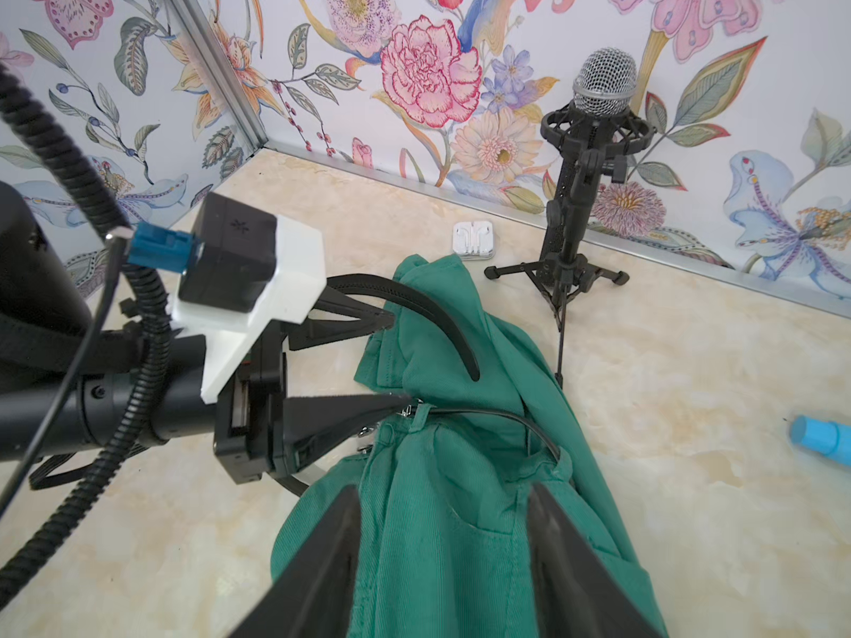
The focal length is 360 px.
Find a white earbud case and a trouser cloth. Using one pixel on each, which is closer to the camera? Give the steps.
White earbud case: pixel (473, 240), depth ~ 49.3 cm
Trouser cloth: pixel (441, 525), depth ~ 24.2 cm
Comparison: 24.2 < 49.3
Closer: trouser cloth
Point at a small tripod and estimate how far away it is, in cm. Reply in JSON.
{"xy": [580, 211], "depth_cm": 29.9}
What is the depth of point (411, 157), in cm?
59.2
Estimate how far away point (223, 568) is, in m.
0.328
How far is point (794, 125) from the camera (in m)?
0.328
